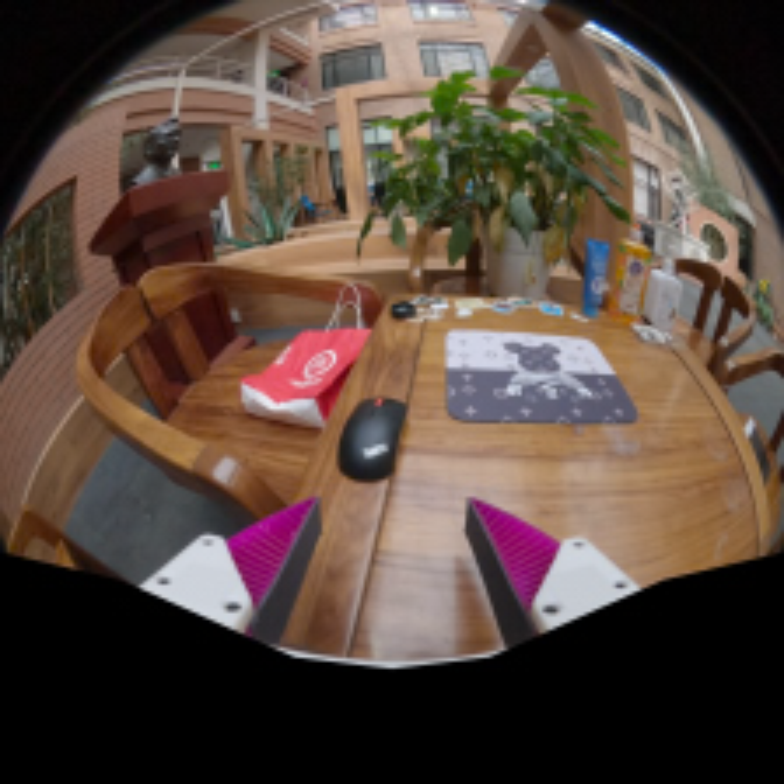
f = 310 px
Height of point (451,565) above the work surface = 0.0cm
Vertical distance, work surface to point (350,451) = 2.0cm
